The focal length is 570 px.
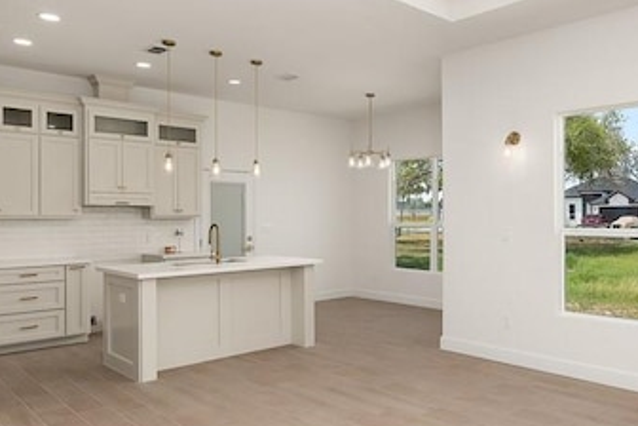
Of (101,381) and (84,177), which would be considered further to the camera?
(84,177)

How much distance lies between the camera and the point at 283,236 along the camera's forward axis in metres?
8.91

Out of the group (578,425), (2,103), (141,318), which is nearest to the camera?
(578,425)

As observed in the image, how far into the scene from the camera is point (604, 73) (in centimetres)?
426

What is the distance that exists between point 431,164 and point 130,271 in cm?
475

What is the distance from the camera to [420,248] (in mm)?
8505

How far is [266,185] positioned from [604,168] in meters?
5.28

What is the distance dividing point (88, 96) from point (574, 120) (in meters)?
5.64

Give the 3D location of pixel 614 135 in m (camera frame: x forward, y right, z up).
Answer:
(4.42, 2.48, 0.65)

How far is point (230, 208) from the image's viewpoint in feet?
27.5

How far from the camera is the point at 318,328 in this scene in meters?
6.98

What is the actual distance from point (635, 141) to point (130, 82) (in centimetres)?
573

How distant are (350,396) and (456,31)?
3.18 m

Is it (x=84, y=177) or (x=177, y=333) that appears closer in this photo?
(x=177, y=333)

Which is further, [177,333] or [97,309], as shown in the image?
[97,309]

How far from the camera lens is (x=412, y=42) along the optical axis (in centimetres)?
528

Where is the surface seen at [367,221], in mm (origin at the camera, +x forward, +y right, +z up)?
(9371, 841, -144)

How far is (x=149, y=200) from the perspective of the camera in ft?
24.1

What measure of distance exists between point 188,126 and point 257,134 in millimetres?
1206

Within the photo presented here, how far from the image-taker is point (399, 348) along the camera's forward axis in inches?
224

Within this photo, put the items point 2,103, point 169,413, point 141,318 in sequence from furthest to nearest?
point 2,103 > point 141,318 > point 169,413

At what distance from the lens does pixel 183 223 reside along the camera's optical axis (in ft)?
26.2

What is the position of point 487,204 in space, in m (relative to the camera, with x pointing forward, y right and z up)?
(5.18, 1.60, 0.08)
